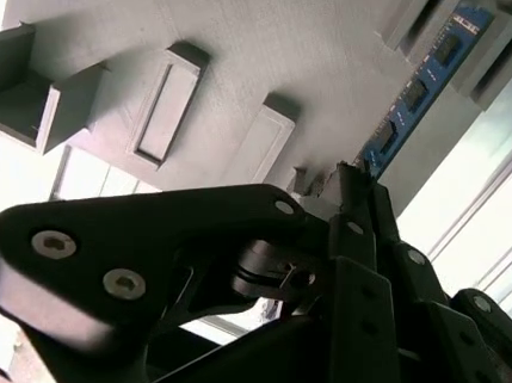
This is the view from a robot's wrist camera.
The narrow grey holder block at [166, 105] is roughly 1.8cm across.
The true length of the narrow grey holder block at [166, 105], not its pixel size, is 5.9cm.
